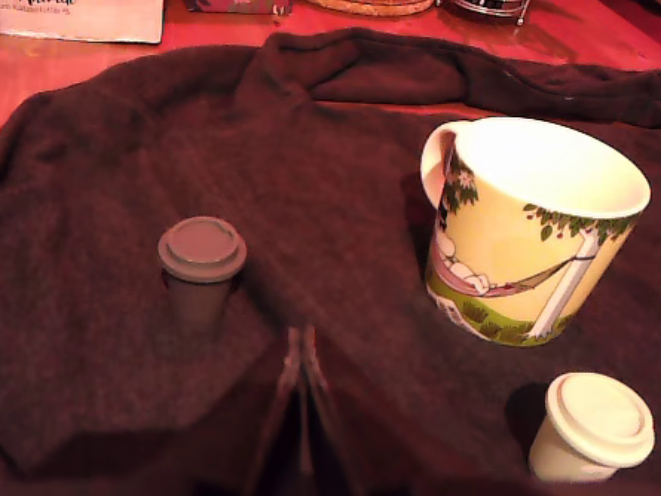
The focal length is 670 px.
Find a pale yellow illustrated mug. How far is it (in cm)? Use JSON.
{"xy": [557, 232], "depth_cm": 23.1}
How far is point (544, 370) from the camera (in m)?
0.270
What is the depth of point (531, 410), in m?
0.254
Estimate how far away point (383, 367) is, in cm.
25.8
